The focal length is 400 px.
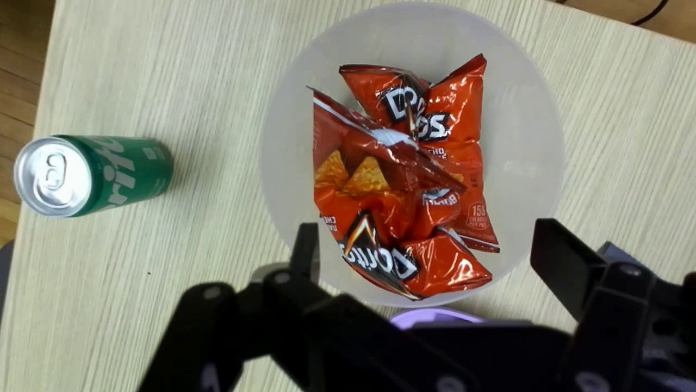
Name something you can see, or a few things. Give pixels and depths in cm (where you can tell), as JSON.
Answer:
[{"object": "purple plate", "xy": [429, 315]}, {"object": "frosted white bowl", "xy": [522, 163], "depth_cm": 32.7}]

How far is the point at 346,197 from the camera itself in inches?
9.78

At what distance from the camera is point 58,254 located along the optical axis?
0.39 meters

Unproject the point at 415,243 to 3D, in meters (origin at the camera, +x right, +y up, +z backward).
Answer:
(0.039, -0.028, -0.243)

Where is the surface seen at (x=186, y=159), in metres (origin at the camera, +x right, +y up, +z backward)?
(-0.151, 0.034, -0.368)

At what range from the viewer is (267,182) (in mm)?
284

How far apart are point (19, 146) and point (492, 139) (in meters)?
1.48

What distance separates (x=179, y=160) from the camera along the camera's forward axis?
0.37 metres

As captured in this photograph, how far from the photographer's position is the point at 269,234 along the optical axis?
14.64 inches

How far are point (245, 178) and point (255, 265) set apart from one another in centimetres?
8.3

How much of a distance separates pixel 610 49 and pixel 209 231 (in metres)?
0.38

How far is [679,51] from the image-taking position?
1.067 feet

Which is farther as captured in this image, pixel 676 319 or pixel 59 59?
pixel 59 59

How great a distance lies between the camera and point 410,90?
289 millimetres

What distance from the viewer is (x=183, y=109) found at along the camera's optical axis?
0.36 meters

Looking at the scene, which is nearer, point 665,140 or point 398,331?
point 398,331

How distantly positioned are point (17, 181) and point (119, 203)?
0.201 feet

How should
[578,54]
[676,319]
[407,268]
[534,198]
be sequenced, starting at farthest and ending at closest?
[578,54] → [534,198] → [407,268] → [676,319]
